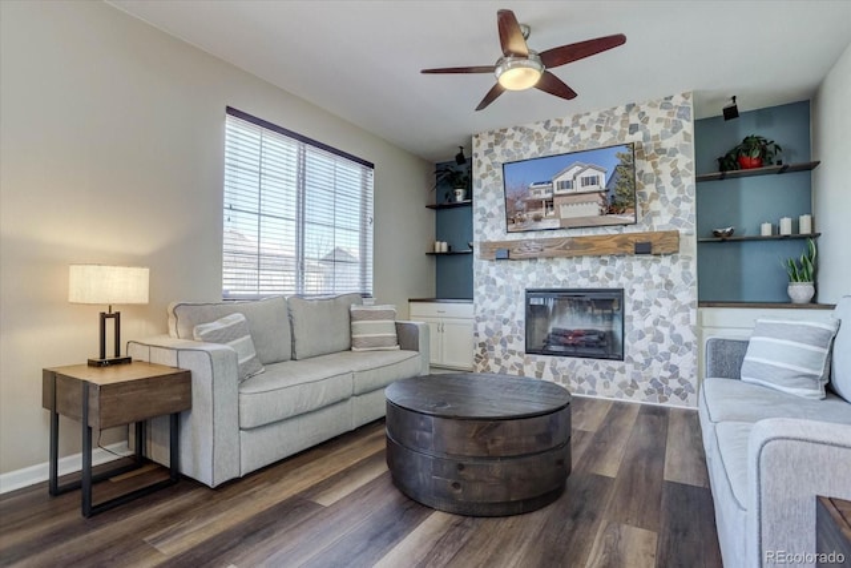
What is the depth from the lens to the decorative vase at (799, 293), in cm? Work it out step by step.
Opposite edges: (787, 292), (815, 292)
Actual span parallel to the image plane ≈ 23.2 cm
Apparent span = 815 − 787 = 28 px
Focal length ≈ 430 px
Distance = focal length × actual span ÷ apparent span = 430 × 23.2 ÷ 28 = 356.3 cm
